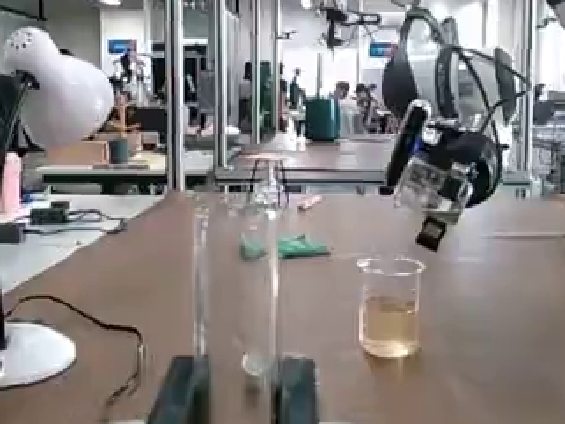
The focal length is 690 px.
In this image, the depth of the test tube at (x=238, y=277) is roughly 14 centimeters.
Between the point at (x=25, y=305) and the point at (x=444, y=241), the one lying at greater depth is the point at (x=444, y=241).
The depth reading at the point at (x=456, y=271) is 113 centimeters.
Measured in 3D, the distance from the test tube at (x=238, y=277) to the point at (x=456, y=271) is 103 centimeters.
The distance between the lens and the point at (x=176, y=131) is 211 centimeters.
